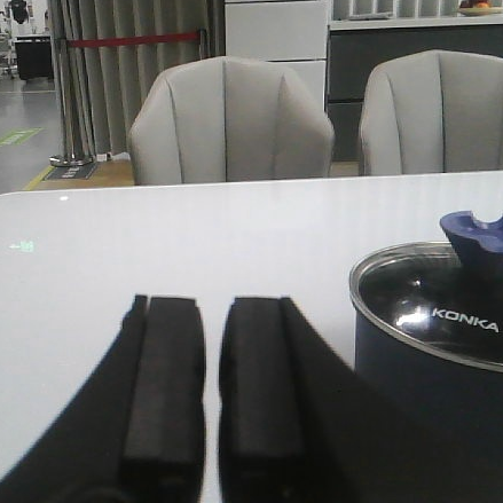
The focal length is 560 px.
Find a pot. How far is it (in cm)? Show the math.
Position in the image: (469, 322)
Edges: (464, 212), (464, 440)
Apparent span = 440 - 212 = 228 px
True span ~ 14.1 cm
Distance from the camera = focal length * true span / apparent span = 560 * 14.1 / 228 = 34.6 cm
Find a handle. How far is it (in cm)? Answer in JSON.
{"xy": [489, 248], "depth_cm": 33.9}
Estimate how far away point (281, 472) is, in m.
0.074
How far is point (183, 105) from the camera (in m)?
1.354
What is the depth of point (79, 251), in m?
0.688
